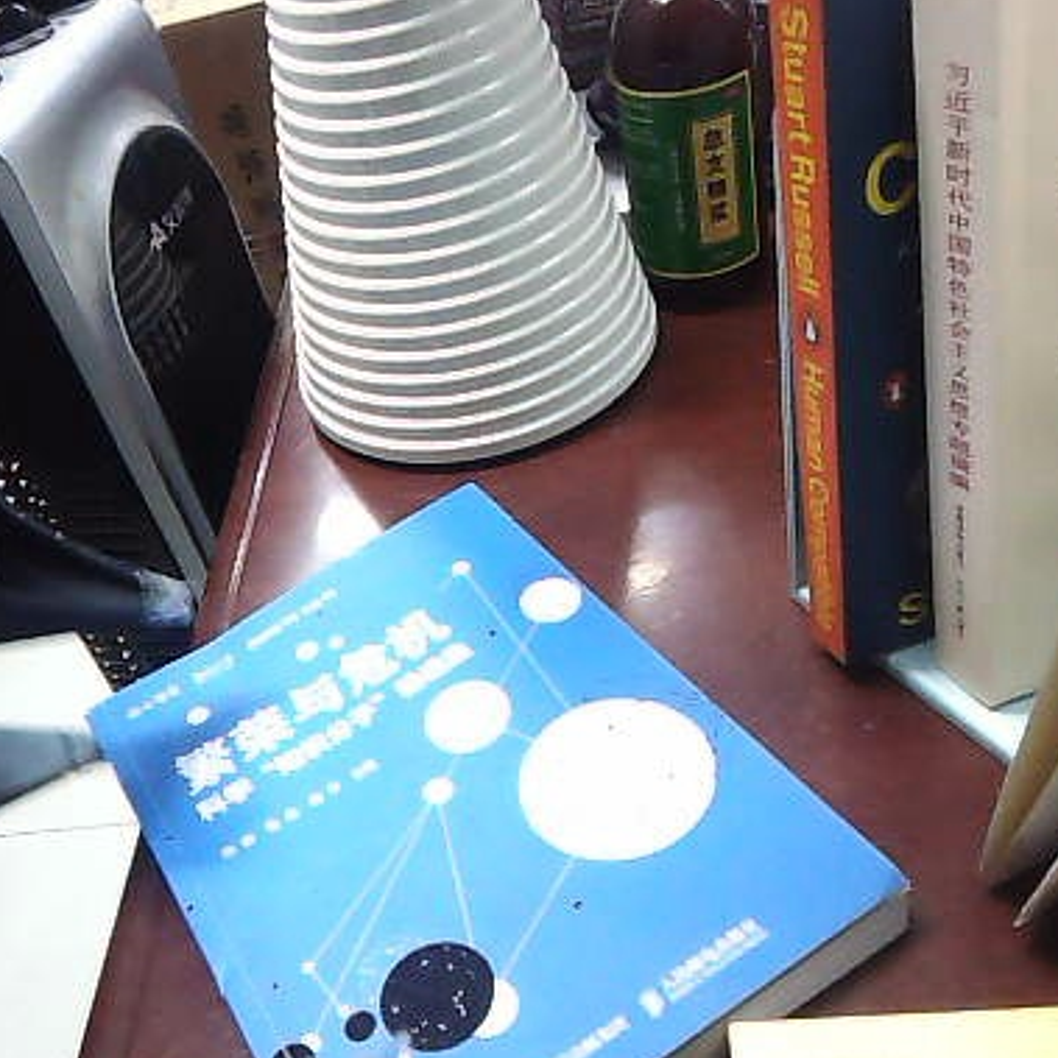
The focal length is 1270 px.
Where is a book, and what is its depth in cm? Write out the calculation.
Pixel: (450, 824)
Endpoints: (230, 1007), (696, 690)
Size in pixels = sqrt((696 - 230)^2 + (1007 - 690)^2) = 564 px
Actual size: about 17.3 cm
Depth = focal length * actual size / size in pixels = 1270 * 17.3 / 564 = 39.0 cm
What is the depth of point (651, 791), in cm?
38.6
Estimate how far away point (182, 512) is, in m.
0.569
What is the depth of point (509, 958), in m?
0.357
